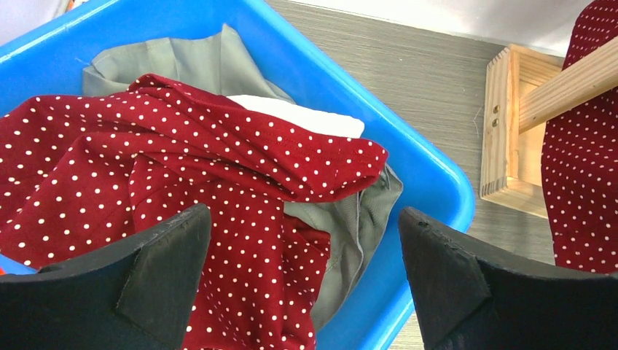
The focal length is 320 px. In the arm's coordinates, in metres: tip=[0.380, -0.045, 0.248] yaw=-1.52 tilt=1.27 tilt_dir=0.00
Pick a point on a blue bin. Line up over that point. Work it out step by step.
Blue bin: at (46, 56)
Going straight down, the gripper lands at: (283, 249)
Gap right in the picture ≈ -0.214 m
Gap up in the picture ≈ 0.160 m
Picture right, in the arm's axes = (cos(yaw), sin(yaw)) = (cos(-1.52), sin(-1.52)) = (0.051, -0.999)
Picture up, in the arm's axes = (-sin(yaw), cos(yaw)) = (0.999, 0.051)
Move = gap right · picture right + gap up · picture up = -0.214 · (0.051, -0.999) + 0.160 · (0.999, 0.051) = (0.149, 0.222) m
Target = tip + move = (0.380, -0.045) + (0.149, 0.222) = (0.529, 0.177) m
Distance to move = √(0.149² + 0.222²) = 0.267 m
Already lined up (within 0.02 m)? 0.267 ≥ 0.02, so no
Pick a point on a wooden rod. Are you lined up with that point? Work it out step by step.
Wooden rod: at (589, 78)
Going straight down, the gripper lands at: (283, 249)
Gap right in the picture ≈ 0.305 m
Gap up in the picture ≈ 0.178 m
Picture right, in the arm's axes = (cos(yaw), sin(yaw)) = (cos(-1.52), sin(-1.52)) = (0.051, -0.999)
Picture up, in the arm's axes = (-sin(yaw), cos(yaw)) = (0.999, 0.051)
Move = gap right · picture right + gap up · picture up = 0.305 · (0.051, -0.999) + 0.178 · (0.999, 0.051) = (0.193, -0.296) m
Target = tip + move = (0.380, -0.045) + (0.193, -0.296) = (0.573, -0.341) m
Distance to move = √(0.193² + (-0.296)²) = 0.353 m
Lined up (within 0.02 m)? 0.353 ≥ 0.02, so no
